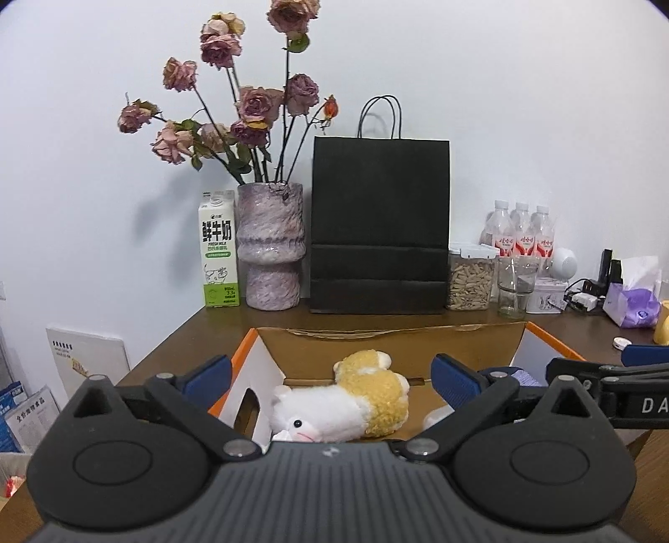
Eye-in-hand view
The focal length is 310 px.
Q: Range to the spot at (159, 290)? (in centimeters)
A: 71.4 centimetres
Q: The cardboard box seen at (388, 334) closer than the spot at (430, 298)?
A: yes
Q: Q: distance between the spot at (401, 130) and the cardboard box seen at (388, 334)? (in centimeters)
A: 47.8 centimetres
